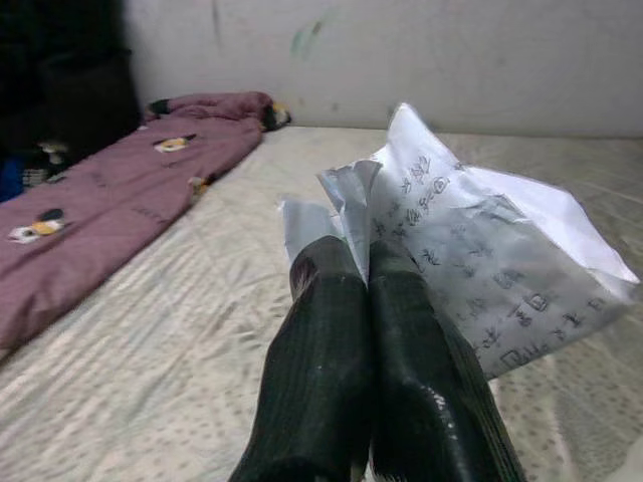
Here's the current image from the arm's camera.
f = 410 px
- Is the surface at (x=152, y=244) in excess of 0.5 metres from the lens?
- yes
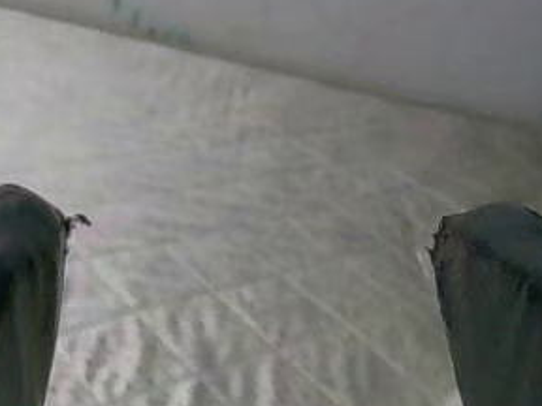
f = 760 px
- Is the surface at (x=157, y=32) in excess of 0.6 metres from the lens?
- yes
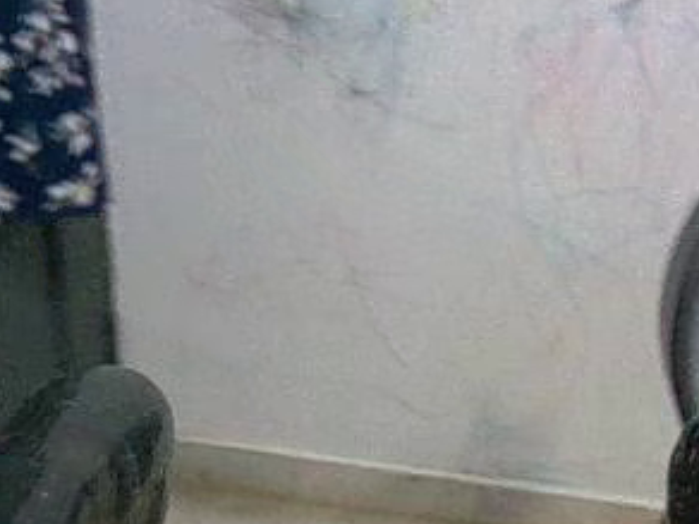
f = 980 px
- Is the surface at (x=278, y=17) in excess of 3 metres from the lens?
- no
